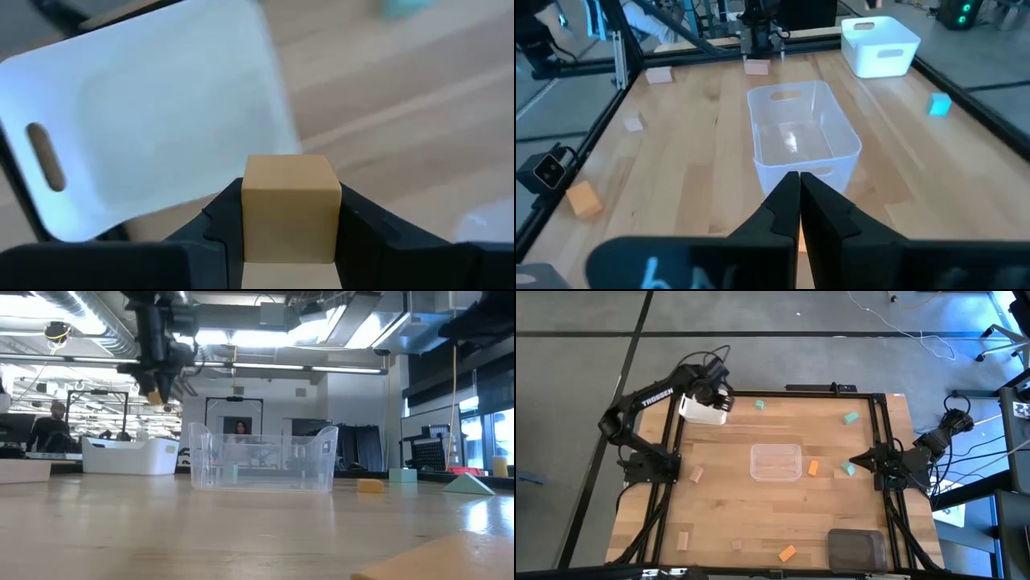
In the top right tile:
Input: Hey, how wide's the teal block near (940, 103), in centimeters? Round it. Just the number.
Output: 4
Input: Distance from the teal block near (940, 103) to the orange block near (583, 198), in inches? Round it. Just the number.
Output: 24
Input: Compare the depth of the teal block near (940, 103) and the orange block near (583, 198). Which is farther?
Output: teal block
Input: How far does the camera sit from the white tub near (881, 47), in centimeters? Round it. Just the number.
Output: 57
